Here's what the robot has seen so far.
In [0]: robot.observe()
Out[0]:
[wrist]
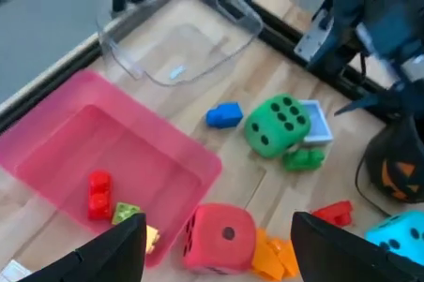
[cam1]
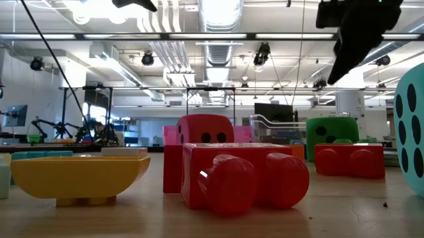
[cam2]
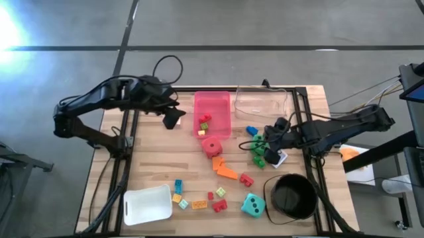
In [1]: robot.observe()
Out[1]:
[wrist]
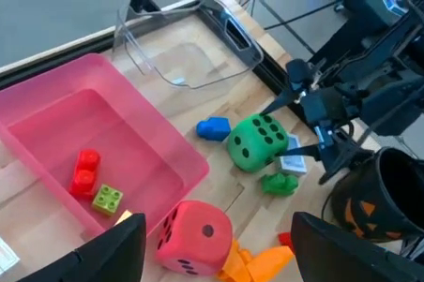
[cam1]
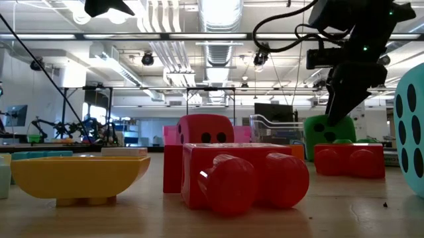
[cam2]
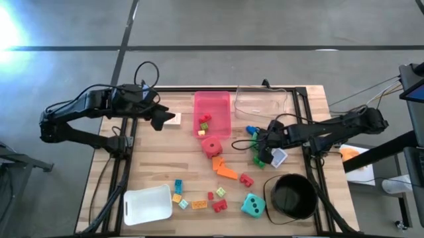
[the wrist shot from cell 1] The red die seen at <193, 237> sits 28 cm from the gripper's fingertips.
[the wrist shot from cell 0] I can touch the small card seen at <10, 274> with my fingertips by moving 23 cm left, 18 cm down and 20 cm forward.
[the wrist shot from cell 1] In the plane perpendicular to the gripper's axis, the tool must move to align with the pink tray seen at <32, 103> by 24 cm left and 0 cm up.
